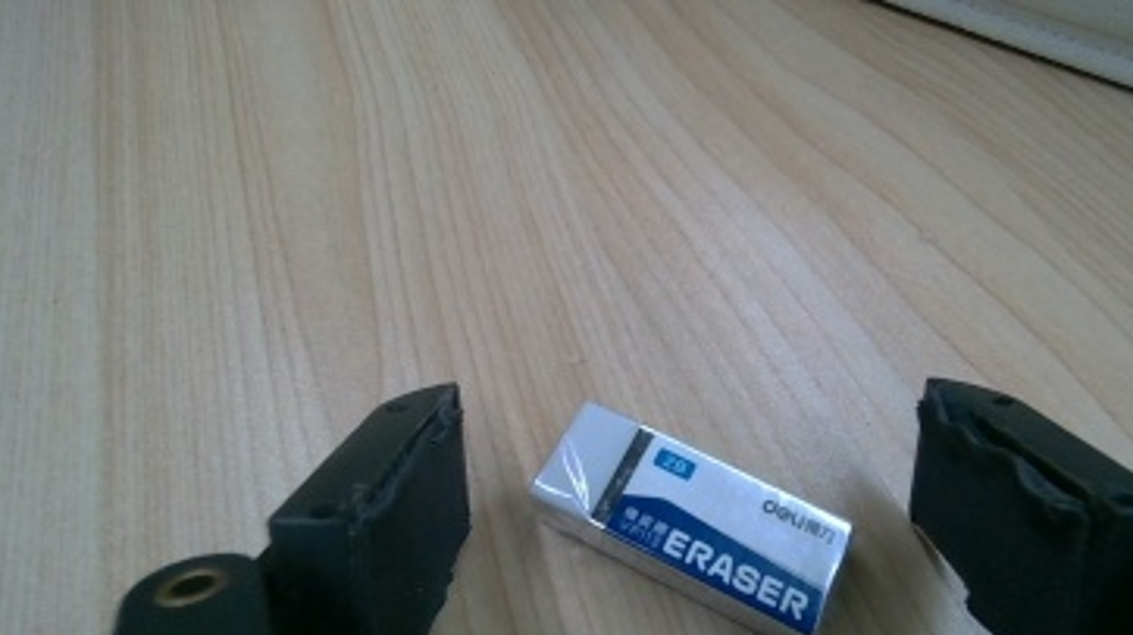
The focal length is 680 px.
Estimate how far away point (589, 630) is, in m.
0.097
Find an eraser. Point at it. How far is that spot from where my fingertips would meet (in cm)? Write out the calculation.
Where the fingertips would meet: pixel (688, 414), depth ≈ 11.2 cm
Eraser: pixel (674, 511), depth ≈ 9.3 cm
Forward = object depth - fingertip depth = 9.3 - 11.2 = -1.9 cm
Right of the fingertips ≈ -0.3 cm
Down from the fingertips ≈ 1.2 cm
Distance = sqrt(forward^2 + right^2 + down^2) = sqrt((-1.9)^2 + (-0.3)^2 + 1.2^2) = 2.3 cm
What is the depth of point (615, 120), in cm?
15.1
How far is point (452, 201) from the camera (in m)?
0.137
